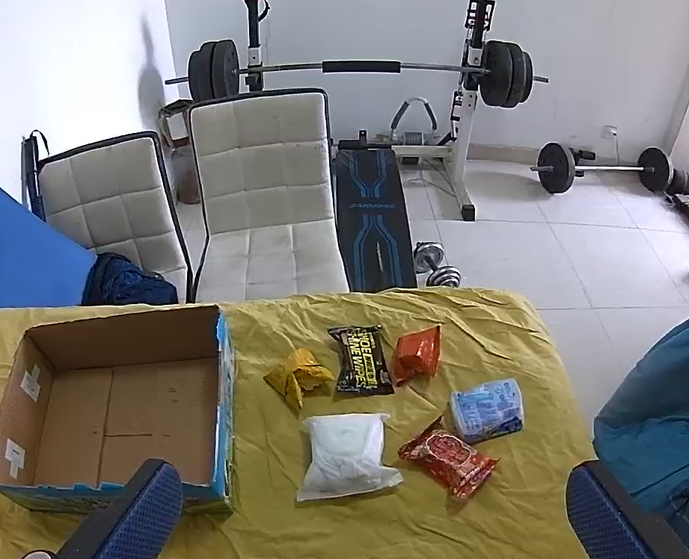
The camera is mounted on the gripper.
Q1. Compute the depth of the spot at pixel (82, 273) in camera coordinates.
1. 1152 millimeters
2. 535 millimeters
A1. 1.

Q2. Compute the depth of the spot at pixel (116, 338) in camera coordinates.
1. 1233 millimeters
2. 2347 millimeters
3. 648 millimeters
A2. 3.

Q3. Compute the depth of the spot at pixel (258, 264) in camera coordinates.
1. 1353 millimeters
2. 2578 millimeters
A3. 1.

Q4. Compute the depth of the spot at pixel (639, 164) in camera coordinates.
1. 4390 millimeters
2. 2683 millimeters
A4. 2.

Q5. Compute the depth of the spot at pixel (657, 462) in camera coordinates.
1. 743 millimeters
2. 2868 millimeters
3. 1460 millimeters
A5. 1.

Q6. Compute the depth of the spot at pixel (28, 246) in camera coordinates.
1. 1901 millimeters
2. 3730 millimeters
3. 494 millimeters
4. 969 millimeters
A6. 4.

